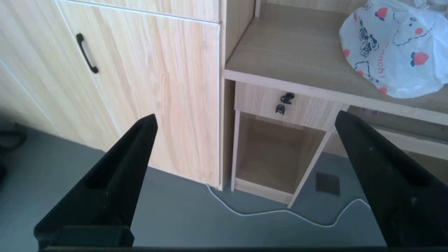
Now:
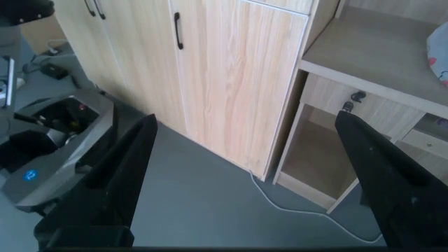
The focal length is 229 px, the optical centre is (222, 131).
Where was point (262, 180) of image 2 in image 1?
[220, 189]
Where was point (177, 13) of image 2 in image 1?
[79, 34]
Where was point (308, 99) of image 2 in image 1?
[242, 106]
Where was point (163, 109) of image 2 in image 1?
[98, 137]
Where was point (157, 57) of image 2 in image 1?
[73, 84]
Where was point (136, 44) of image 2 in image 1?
[44, 73]
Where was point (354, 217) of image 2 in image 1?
[313, 205]
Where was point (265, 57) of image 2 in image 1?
[188, 71]
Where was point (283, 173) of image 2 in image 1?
[238, 180]
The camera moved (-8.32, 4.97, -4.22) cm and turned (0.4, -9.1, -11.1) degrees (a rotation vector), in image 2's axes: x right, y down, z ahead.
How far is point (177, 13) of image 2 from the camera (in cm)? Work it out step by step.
In image 1: (79, 34)
Lens distortion: small
With the camera's turn undone = (79, 34) rotated by (-0.4, 9.1, 11.1) degrees = (144, 23)
Parallax in x = 144 − 177 = -33 px
Pixels from centre = 144 − 222 = -78 px
Depth = (focal length × move right − pixels from centre × move ahead) / parallax = (229 × (-8.32) − (-78) × (-4.22)) / (-33) = (-1905.28 − 329.16) / (-33) = -2234.44 / (-33) = 67.7 cm
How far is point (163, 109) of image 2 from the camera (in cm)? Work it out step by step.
In image 1: (98, 137)
Lens distortion: small
With the camera's turn undone = (98, 137) rotated by (-0.4, 9.1, 11.1) degrees = (142, 119)
Parallax in x = 142 − 163 = -21 px
Pixels from centre = 142 − 222 = -80 px
Depth = (focal length × move right − pixels from centre × move ahead) / parallax = (229 × (-8.32) − (-80) × (-4.22)) / (-21) = (-1905.28 − 337.6) / (-21) = -2242.88 / (-21) = 106.8 cm
